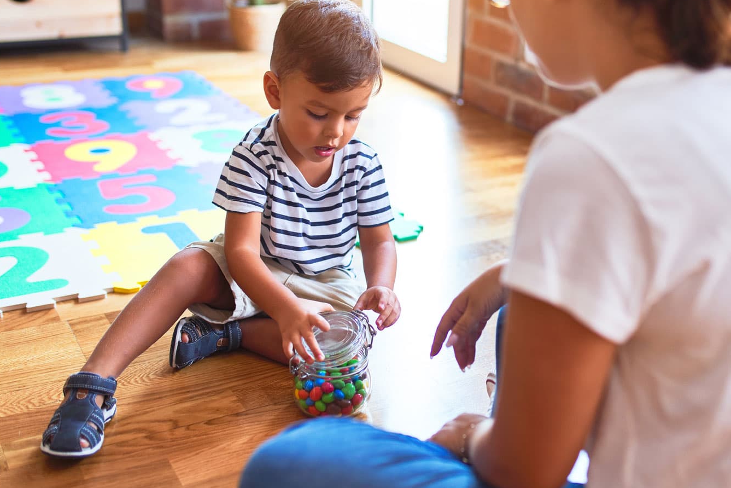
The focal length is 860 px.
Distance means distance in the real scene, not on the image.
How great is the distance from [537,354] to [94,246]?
137cm

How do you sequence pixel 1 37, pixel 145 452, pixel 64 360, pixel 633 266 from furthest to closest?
pixel 1 37
pixel 64 360
pixel 145 452
pixel 633 266

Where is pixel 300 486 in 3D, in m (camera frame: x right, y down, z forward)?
(-0.05, 0.19, 0.69)

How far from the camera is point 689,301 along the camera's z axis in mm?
562

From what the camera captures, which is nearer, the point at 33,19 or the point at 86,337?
the point at 86,337

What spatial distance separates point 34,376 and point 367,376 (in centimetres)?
52

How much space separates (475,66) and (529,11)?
89.4 inches

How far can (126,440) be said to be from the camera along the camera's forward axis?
3.93 ft

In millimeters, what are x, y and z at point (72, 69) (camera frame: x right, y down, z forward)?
(-1092, -651, 3218)

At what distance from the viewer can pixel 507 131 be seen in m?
2.69

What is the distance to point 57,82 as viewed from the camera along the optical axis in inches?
119

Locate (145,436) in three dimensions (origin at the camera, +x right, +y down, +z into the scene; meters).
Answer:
(-0.31, 0.27, 1.21)

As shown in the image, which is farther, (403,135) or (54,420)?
(403,135)

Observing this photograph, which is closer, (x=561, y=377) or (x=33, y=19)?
(x=561, y=377)

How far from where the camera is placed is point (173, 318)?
4.35ft

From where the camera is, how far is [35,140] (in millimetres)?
2418

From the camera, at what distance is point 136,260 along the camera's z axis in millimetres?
1721

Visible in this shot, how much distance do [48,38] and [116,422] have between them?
8.43 feet

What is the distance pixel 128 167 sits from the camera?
7.37 feet

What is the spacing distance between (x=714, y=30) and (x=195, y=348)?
3.24ft

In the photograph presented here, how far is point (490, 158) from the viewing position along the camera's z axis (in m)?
2.43

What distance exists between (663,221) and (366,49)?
0.78 meters

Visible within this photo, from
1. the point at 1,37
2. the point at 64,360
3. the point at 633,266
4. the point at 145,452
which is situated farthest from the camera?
the point at 1,37
